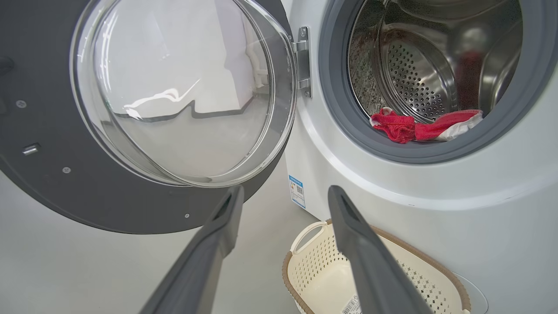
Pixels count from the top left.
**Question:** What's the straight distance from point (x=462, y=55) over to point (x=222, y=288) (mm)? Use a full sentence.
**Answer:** The segment joining point (x=462, y=55) and point (x=222, y=288) has a length of 835 mm.

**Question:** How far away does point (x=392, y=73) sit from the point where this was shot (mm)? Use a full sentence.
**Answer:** As far as I can tell, point (x=392, y=73) is 672 mm from the camera.

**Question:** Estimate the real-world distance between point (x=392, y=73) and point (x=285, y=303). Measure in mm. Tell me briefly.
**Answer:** Point (x=392, y=73) and point (x=285, y=303) sit about 734 mm from each other.

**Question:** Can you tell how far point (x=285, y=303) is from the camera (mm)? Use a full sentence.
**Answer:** The distance from the camera to point (x=285, y=303) comes out to 493 mm.

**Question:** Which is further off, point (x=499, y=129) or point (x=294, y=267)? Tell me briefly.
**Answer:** For point (x=499, y=129) versus point (x=294, y=267), the deeper object is point (x=294, y=267).

